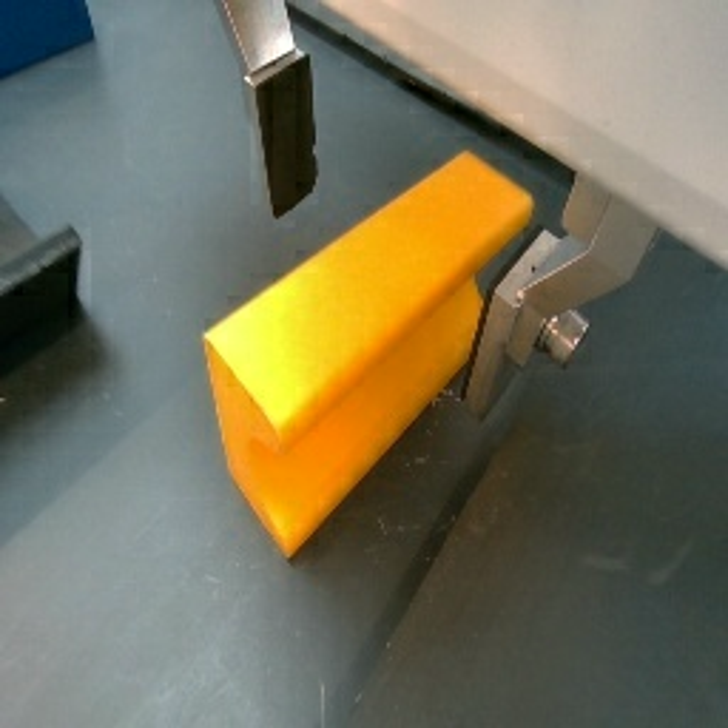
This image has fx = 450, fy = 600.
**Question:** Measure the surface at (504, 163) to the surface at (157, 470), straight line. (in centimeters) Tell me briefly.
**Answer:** It's about 20.6 centimeters.

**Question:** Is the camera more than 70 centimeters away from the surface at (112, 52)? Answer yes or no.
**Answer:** No

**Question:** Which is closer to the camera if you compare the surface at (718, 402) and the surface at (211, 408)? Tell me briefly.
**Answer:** The surface at (718, 402) is the nearer one.

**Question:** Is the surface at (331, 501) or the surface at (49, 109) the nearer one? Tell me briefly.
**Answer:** Looks like the surface at (331, 501).

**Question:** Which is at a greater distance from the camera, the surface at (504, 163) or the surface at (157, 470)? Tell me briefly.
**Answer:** Probably the surface at (504, 163).

